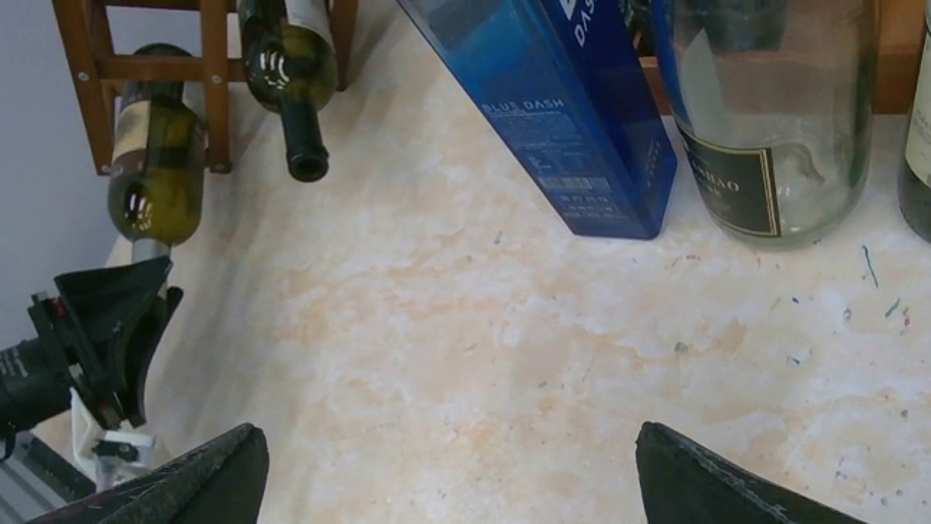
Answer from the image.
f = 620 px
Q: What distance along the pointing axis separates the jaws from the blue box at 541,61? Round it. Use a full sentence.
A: The remaining forward travel before the fingers are even with the blue box at 541,61 is 17 centimetres.
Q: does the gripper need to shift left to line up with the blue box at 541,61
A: No.
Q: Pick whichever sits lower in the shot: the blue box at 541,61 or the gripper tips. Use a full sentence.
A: The gripper tips are lower in the shot.
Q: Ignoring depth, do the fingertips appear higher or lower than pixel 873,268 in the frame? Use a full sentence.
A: The fingertips are lower in the frame.
